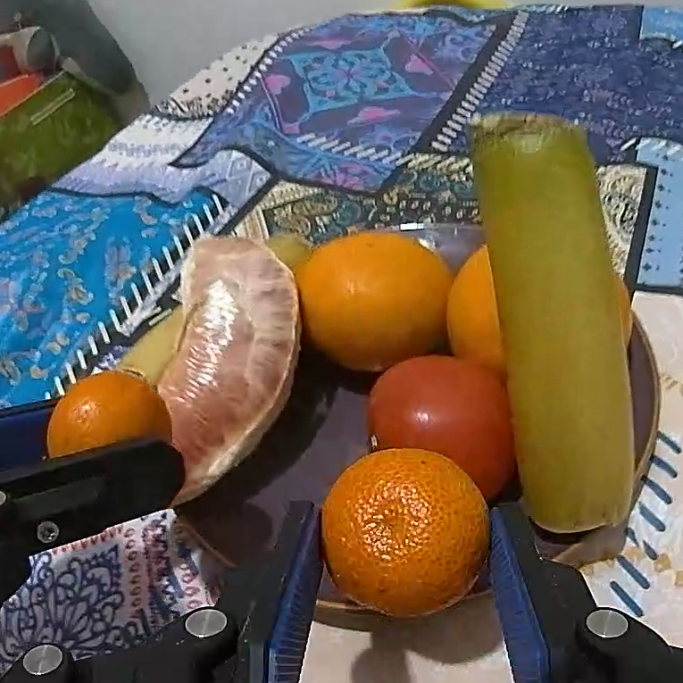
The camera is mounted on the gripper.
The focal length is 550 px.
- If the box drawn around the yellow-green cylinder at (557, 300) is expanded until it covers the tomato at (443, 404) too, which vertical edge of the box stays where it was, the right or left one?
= right
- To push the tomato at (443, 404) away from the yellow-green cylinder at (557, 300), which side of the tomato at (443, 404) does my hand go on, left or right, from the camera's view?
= right
